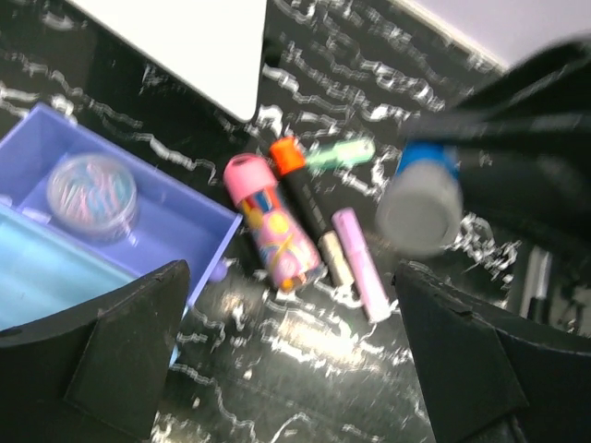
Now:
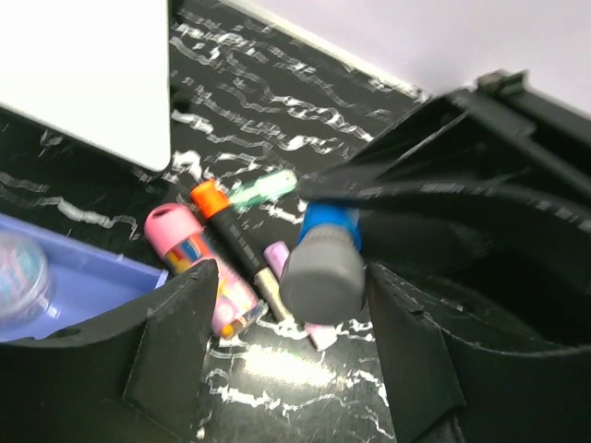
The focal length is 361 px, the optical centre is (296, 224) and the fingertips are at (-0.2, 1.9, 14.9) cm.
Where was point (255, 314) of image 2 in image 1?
[315, 274]
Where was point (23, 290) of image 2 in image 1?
[115, 212]
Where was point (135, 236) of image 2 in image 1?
[213, 181]
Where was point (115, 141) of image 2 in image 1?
[208, 86]
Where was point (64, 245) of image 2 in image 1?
[155, 175]
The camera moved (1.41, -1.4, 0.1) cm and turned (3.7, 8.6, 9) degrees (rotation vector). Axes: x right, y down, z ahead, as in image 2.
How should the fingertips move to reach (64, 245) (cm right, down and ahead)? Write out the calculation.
Match in image 1: (155, 175)
Lens distortion: small
With the camera's turn undone = (155, 175) rotated by (-3.7, -8.6, -9) degrees = (85, 224)
Disparity in x = 85 - 64 = 21 px
Pixels from centre = 85 - 296 = -211 px
Depth = (focal length * move right - pixels from centre * move ahead) / disparity = (361 * 1.41 - (-211) * 0.1) / 21 = (509.01 - (-21.1)) / 21 = 530.11 / 21 = 25.2 cm
Right of the camera: about -16.4 cm
Down from the camera: about 1.4 cm
Offset = (right, down, depth) - fingertips = (-16.4, 1.4, 25.2) - (-0.2, 1.9, 14.9) = (-16.2, -0.5, 10.3) cm
Is that point where the fingertips would close? no
